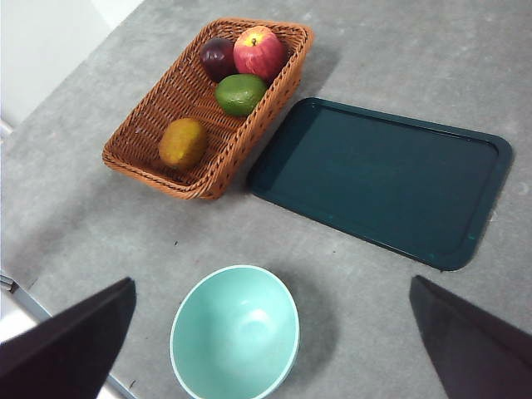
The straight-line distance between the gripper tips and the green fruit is 40.0 cm.
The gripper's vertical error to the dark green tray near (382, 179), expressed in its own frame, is 6.0 cm down.
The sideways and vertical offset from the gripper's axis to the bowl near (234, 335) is 3.8 cm to the left and 19.2 cm down.
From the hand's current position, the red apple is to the left.
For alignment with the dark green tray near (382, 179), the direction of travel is right.
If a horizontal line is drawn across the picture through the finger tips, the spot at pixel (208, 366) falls below it.
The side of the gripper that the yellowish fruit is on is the left.
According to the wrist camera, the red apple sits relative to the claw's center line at 7.5 cm up.
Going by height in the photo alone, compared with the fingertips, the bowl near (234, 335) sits lower.
